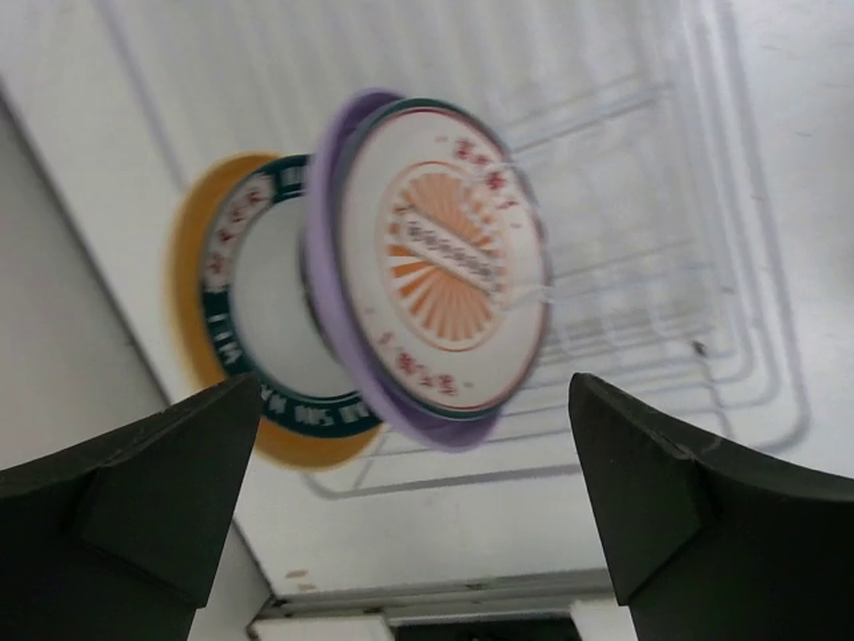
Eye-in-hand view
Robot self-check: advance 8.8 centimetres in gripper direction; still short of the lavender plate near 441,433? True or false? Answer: False.
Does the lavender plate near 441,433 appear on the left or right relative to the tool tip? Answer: Right.
